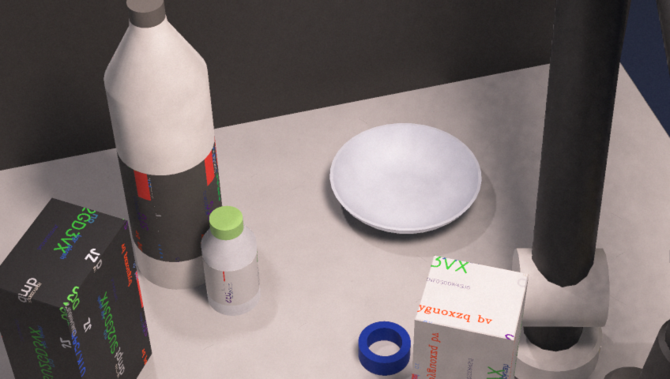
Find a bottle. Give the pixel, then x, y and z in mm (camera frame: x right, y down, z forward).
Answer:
[163,145], at (-146, -37, 1122)

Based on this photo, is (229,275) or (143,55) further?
(229,275)

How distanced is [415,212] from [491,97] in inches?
7.79

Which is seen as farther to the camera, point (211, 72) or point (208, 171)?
point (211, 72)

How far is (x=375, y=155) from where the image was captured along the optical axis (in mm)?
1363

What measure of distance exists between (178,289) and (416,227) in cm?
24.0

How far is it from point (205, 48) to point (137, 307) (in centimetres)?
31.4

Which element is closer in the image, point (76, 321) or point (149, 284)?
point (76, 321)

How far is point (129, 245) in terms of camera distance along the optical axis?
1.09 metres

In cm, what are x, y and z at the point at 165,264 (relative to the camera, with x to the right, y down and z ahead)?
(-15.9, 7.1, 123.4)

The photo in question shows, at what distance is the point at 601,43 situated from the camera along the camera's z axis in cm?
96.8

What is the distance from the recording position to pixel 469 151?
1337 millimetres

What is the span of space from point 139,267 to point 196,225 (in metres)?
0.10

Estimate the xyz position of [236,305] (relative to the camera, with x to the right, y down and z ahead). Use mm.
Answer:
(-91, 108, 1224)

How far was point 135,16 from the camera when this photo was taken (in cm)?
106.1

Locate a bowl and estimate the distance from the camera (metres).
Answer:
(405,178), 1.353 metres

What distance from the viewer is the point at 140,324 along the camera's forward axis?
1160 millimetres

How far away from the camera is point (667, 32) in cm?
74.6

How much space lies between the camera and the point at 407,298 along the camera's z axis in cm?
124.6
